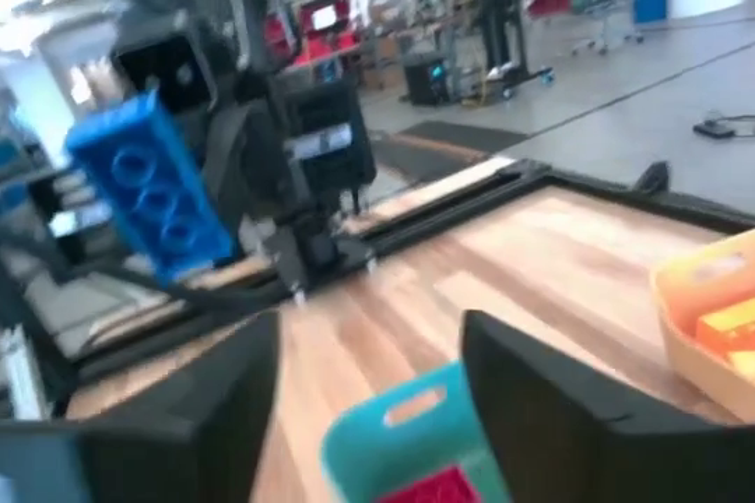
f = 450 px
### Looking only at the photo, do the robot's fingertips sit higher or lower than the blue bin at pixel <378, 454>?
higher

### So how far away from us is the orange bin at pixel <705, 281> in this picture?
33.9cm

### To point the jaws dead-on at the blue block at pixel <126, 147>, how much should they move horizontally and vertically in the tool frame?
7.4cm to the left, then 3.7cm up

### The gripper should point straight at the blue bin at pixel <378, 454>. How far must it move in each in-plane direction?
2.2cm to the right, then 18.0cm down

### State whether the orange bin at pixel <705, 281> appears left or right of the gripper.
right

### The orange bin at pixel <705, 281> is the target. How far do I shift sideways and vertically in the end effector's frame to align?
27.3cm to the right, then 8.4cm down

